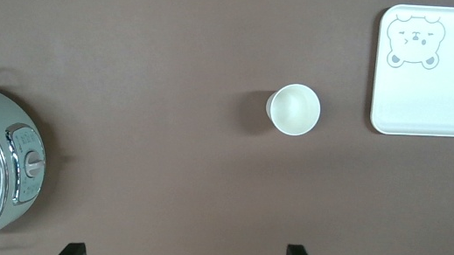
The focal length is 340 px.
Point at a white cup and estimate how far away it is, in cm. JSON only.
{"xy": [293, 106], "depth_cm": 59.2}
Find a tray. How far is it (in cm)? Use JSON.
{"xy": [429, 79], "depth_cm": 59.3}
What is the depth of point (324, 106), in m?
0.597
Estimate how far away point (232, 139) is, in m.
0.600
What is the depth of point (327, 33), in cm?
58.1
